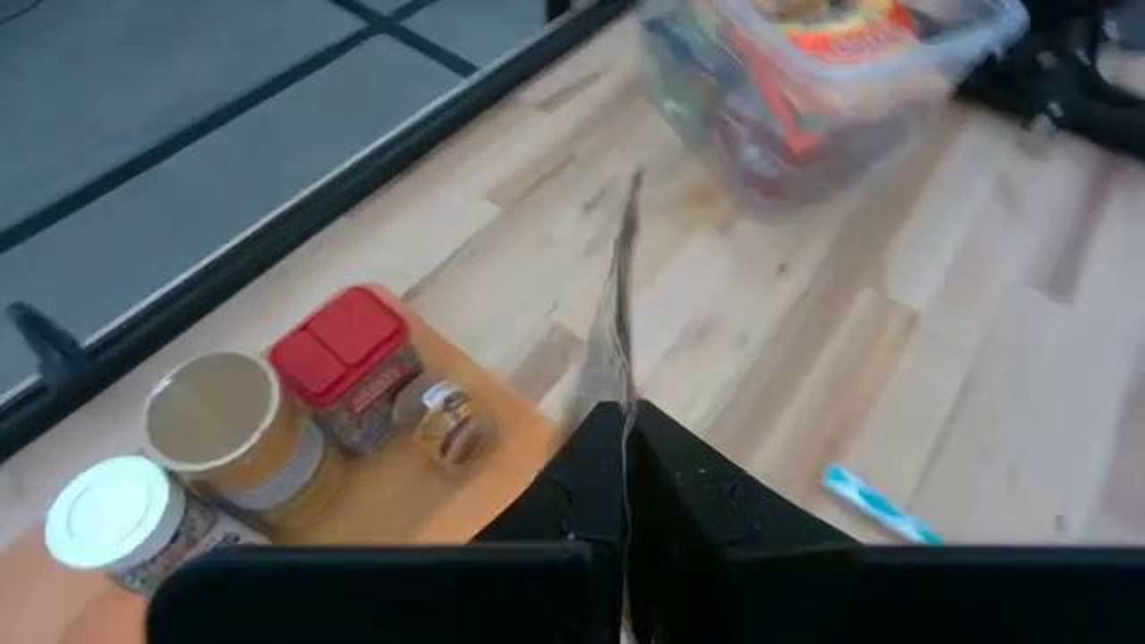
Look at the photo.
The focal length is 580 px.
**Question:** open gripper how much for the red-capped shaker at (344,360)?
**Answer:** Maybe 6.5 centimeters.

**Question:** Tell me if the tan-lidded jar at (240,444) is wider than 8.1 centimeters. Return a boolean.
**Answer:** false

**Question:** The tan-lidded jar at (240,444): how long?
**Answer:** 10.7 centimeters, roughly.

**Question:** What's the depth to the white-lidded jar at (129,526)?
**Answer:** Somewhere near 22.8 centimeters.

**Question:** Distance of the tan-lidded jar at (240,444) from the lens?
**Answer:** The tan-lidded jar at (240,444) sits about 24.8 centimeters away.

**Question:** Checking: how far is the red-capped shaker at (344,360) from my camera right now?
**Answer:** The depth is 29.9 centimeters.

